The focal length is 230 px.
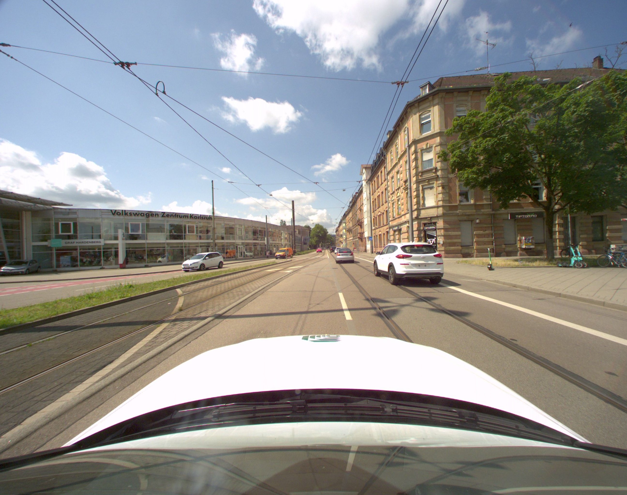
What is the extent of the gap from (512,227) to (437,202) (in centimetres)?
723

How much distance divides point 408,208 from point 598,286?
2022cm

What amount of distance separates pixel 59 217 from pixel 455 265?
136ft

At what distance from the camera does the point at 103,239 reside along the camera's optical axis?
94.8ft

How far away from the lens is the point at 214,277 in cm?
1291

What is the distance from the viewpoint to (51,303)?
7.13m

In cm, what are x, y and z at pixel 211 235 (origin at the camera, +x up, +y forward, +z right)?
(175, 3877, -1755)

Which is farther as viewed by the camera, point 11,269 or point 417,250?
point 11,269

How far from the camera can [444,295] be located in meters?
6.88

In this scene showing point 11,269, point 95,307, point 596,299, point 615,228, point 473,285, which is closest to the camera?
point 596,299

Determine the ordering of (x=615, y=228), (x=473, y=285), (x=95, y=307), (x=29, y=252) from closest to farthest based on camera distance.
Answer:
(x=95, y=307)
(x=473, y=285)
(x=615, y=228)
(x=29, y=252)

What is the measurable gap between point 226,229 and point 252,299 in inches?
1633

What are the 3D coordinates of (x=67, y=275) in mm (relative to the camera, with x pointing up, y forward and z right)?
(-2699, 21915, -23402)

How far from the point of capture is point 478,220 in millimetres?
21455

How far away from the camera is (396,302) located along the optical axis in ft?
20.5

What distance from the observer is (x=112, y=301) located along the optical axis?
22.7ft

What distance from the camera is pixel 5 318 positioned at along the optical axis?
18.3ft

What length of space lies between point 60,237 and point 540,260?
49.3 metres

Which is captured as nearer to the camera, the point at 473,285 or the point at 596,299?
the point at 596,299

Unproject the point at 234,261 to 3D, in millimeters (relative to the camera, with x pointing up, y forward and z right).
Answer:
(-2227, 34455, -12209)

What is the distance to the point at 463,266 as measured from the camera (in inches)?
554

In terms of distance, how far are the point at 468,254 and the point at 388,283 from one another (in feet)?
54.9

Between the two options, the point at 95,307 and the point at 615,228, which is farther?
the point at 615,228
